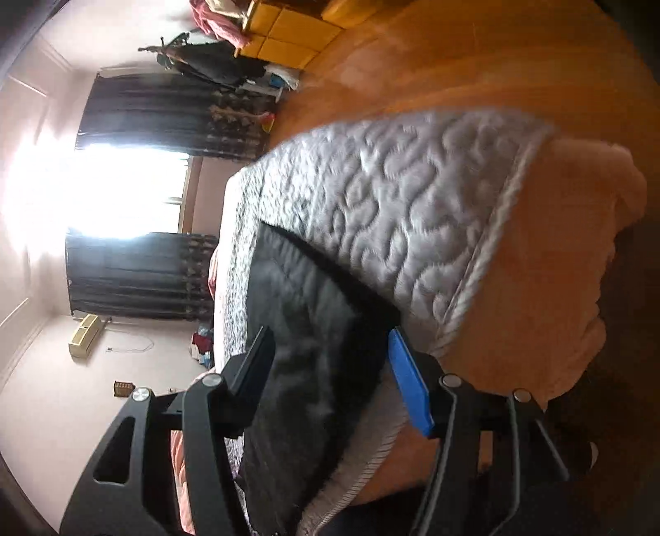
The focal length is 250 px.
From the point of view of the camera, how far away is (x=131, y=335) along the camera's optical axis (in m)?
2.611

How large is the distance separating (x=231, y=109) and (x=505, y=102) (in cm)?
335.1

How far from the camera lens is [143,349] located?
2495mm

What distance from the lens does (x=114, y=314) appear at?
2.670 metres

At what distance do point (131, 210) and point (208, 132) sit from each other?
149.7 centimetres

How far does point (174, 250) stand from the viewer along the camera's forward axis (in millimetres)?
2939

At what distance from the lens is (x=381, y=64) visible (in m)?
0.966

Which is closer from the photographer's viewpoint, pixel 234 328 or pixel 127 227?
pixel 234 328

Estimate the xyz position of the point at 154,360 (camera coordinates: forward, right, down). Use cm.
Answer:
(241.1, -213.1, 110.5)

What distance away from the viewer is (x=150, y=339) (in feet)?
8.973

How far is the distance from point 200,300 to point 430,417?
372.6 cm

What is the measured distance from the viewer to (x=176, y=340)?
2.929 metres

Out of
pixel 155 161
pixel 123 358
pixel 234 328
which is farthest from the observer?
pixel 155 161

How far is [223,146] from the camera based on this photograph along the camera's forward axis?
2.835 m

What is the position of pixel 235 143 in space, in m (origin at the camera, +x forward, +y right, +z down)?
(2.892, -1.246, -1.662)

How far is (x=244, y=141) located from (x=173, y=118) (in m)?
1.094
